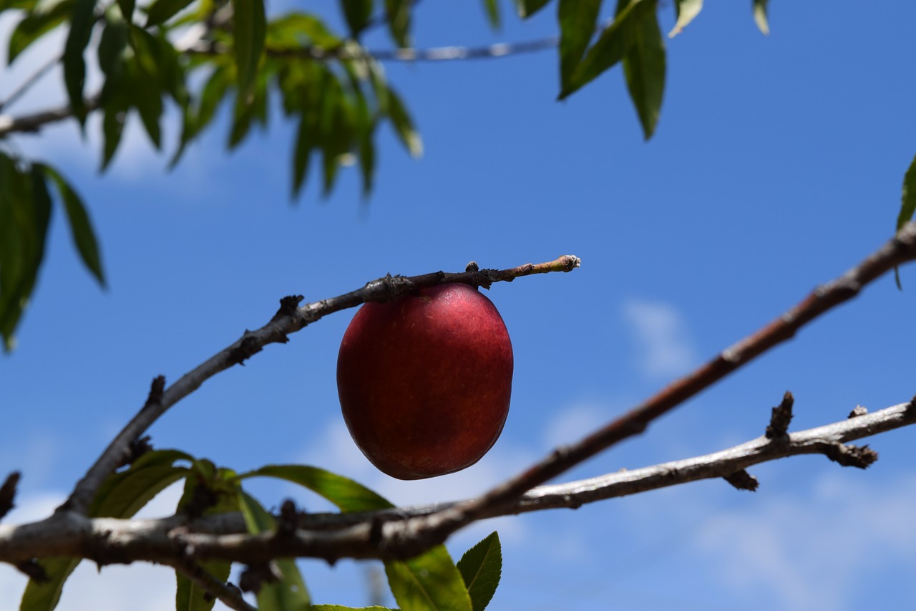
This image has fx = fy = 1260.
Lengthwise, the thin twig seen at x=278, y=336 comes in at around 16.5 cm.
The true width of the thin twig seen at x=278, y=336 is 0.5 cm.
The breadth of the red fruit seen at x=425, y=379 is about 5.6 cm.
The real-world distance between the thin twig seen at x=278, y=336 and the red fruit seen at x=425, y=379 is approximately 5.0 cm.
